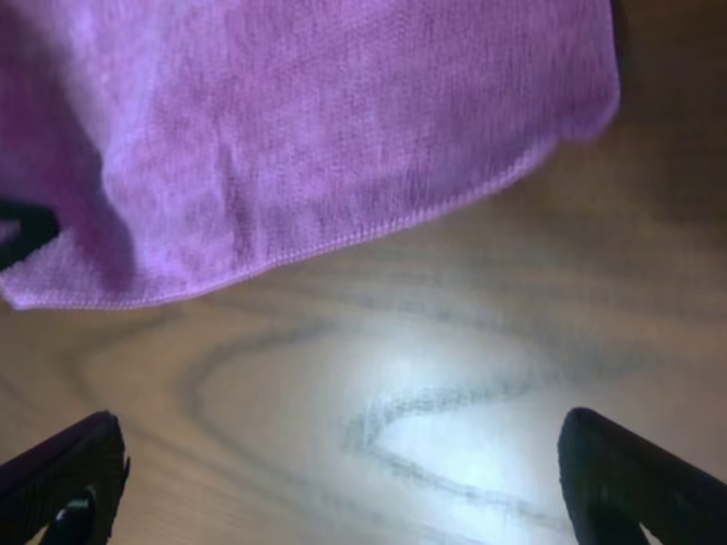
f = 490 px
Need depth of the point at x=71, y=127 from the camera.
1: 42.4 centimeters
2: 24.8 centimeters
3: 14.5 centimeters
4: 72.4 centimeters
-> 2
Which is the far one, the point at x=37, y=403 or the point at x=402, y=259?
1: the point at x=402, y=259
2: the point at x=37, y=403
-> 2
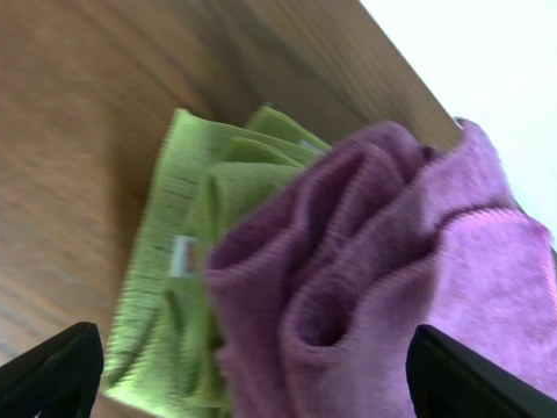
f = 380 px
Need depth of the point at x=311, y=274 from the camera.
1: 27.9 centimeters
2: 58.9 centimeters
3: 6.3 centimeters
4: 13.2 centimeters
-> 4
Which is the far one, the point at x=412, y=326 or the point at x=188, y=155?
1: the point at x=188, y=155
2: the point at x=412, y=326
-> 1
